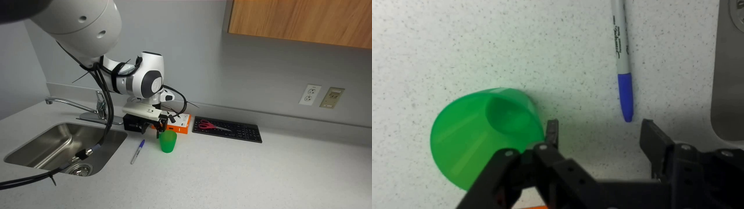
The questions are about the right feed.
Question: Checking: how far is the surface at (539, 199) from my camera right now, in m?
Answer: 0.255 metres from the camera.

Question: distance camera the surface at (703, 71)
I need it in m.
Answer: About 0.217 metres from the camera.

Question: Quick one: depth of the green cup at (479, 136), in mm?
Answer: 197 millimetres, roughly.

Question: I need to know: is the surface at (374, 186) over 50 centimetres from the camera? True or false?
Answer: False.

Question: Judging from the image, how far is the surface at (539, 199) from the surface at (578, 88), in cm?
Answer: I get 14.2 centimetres.

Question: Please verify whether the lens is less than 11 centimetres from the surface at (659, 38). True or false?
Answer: False.

